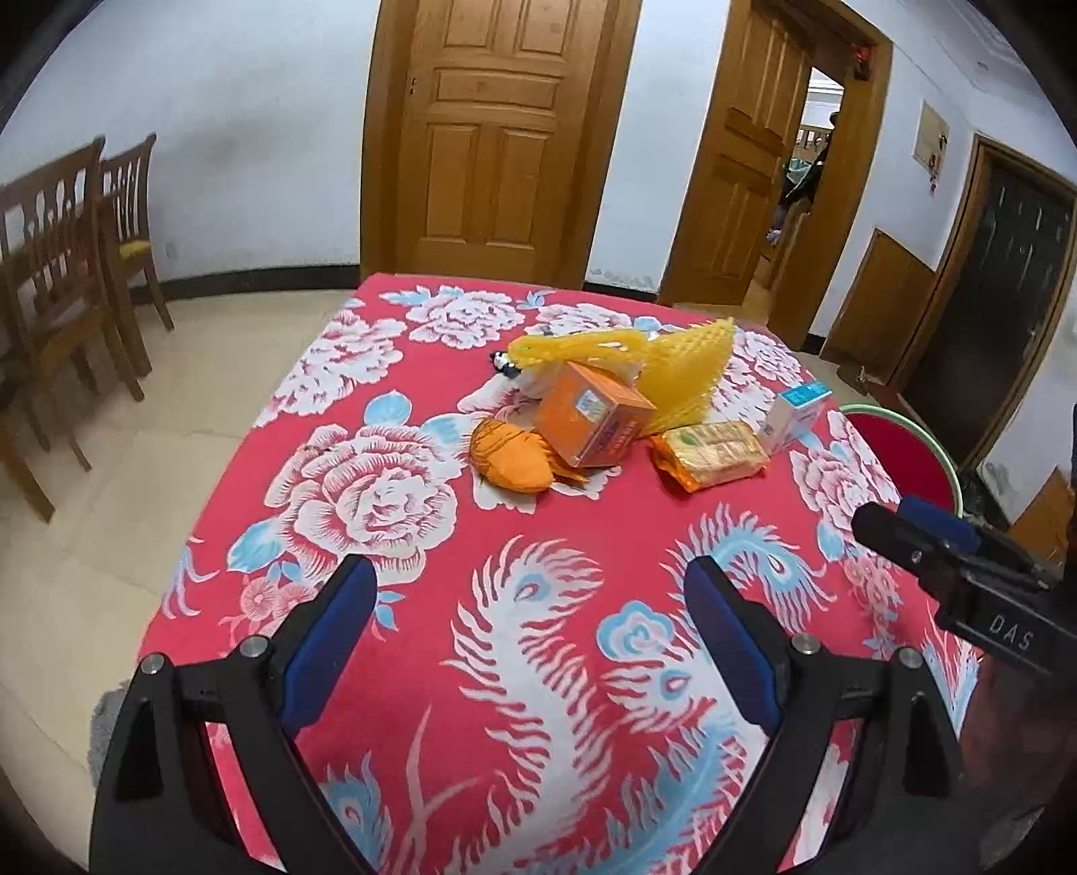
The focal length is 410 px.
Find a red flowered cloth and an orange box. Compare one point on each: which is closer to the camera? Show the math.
Red flowered cloth: pixel (532, 706), depth: about 14.2 cm
Orange box: pixel (589, 414), depth: about 21.5 cm
Compare the depths: 14.2 < 21.5
Closer: red flowered cloth
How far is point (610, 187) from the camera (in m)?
1.397
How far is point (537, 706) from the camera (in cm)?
14.2
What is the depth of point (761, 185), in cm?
169.7
